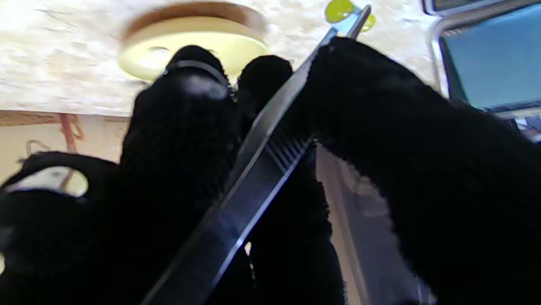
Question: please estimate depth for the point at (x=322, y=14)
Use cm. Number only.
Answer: 24.6

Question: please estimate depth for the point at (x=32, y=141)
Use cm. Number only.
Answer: 41.2

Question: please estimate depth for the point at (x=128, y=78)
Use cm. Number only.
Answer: 33.4

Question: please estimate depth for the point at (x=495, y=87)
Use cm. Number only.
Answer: 20.3

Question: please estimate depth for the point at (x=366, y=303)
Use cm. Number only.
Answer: 74.5

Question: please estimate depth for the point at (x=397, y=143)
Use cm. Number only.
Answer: 7.2

